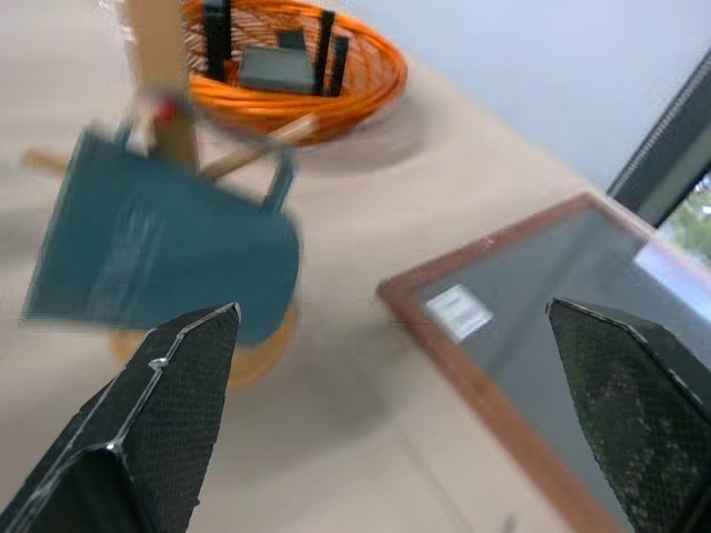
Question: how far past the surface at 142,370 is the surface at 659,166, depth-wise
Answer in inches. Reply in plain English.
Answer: 19.3 inches more distance.

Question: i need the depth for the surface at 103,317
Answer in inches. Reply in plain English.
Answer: Close to 6.2 inches.

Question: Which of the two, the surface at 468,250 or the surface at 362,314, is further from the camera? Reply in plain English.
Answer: My answer is the surface at 468,250.

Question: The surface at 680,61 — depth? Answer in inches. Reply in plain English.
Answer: 19.6 inches.

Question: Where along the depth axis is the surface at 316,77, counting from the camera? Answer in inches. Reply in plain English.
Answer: The depth is 19.1 inches.

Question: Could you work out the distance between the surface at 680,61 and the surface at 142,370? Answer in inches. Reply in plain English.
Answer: It's about 25.5 inches.

